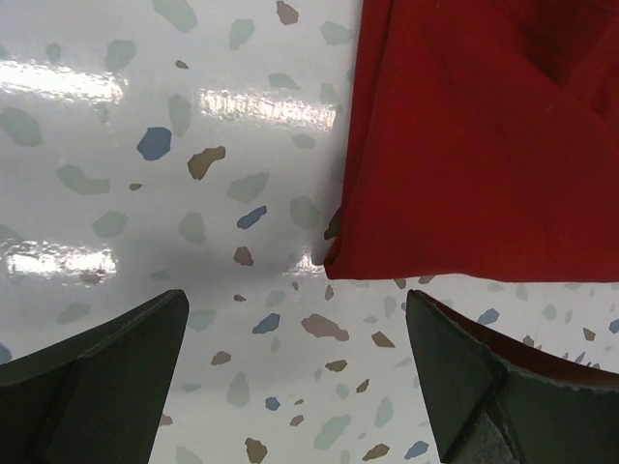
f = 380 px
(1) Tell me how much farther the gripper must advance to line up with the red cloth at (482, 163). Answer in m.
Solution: Looks like 0.078 meters.
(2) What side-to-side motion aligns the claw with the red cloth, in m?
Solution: Best guess: 0.096 meters right.
